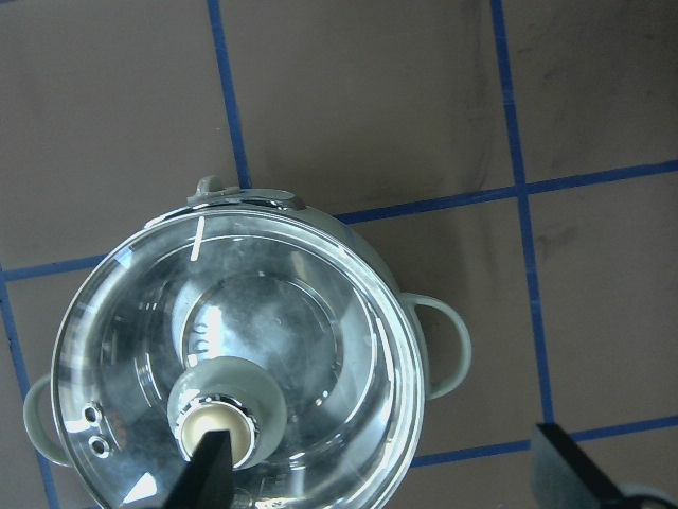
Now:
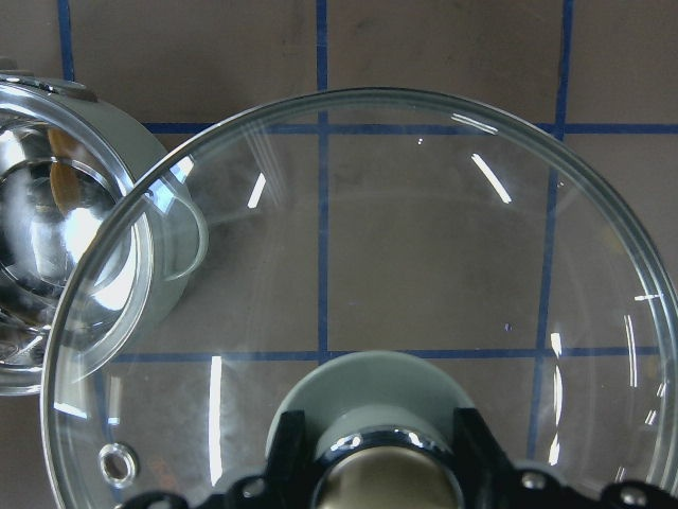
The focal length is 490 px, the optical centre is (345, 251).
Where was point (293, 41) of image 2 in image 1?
[479, 104]
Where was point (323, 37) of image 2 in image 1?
[510, 94]
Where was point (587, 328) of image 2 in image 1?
out of view
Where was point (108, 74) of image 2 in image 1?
[285, 171]
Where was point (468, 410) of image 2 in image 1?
on the gripper
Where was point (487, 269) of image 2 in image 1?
out of view
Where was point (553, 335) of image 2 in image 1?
out of view
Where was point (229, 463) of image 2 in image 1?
out of view
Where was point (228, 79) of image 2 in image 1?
[412, 155]
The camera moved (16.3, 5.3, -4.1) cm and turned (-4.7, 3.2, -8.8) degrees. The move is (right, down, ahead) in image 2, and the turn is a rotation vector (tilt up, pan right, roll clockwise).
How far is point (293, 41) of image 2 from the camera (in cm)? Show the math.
In image 1: (479, 104)
Lens distortion: small
Without the rotation = (479, 104) rotated by (4.7, -3.2, 8.8) degrees = (477, 82)
Parallax in x = 477 − 293 = 184 px
Pixels from centre = 477 − 345 = 132 px
Depth = (focal length × move right − pixels from centre × move ahead) ÷ parallax = (490 × 16.3 − 132 × (-4.1)) ÷ 184 = (7987 − (-541.2)) ÷ 184 = 8528.2 ÷ 184 = 46.3 cm
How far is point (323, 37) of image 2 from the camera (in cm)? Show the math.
In image 1: (510, 94)
Lens distortion: small
Without the rotation = (510, 94) rotated by (4.7, -3.2, 8.8) degrees = (509, 78)
Parallax in x = 509 − 323 = 186 px
Pixels from centre = 509 − 345 = 164 px
Depth = (focal length × move right − pixels from centre × move ahead) ÷ parallax = (490 × 16.3 − 164 × (-4.1)) ÷ 186 = (7987 − (-672.4)) ÷ 186 = 8659.4 ÷ 186 = 46.6 cm
